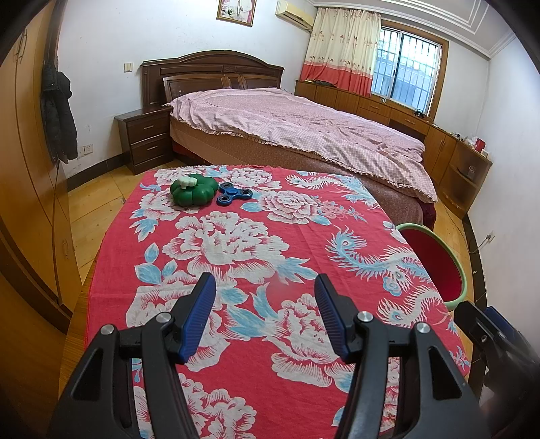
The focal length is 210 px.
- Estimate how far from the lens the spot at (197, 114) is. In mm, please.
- ~1332 mm
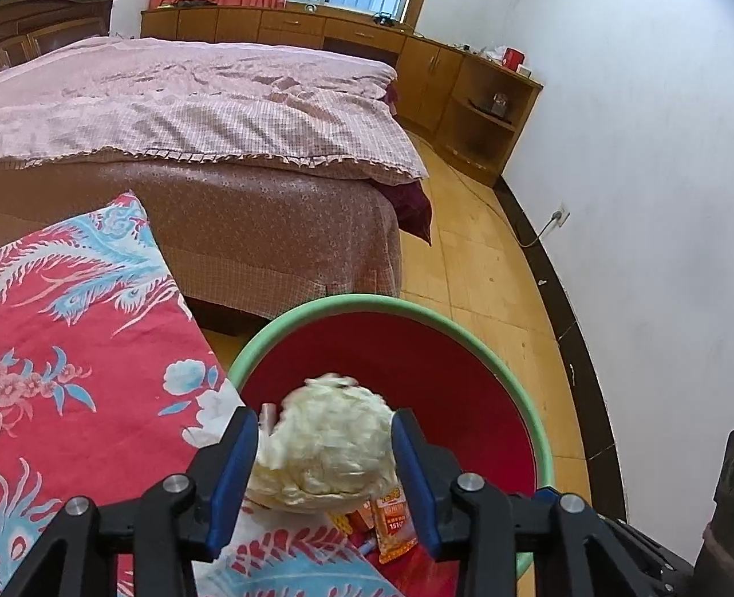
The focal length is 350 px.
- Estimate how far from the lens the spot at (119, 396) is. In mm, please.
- ~149 mm
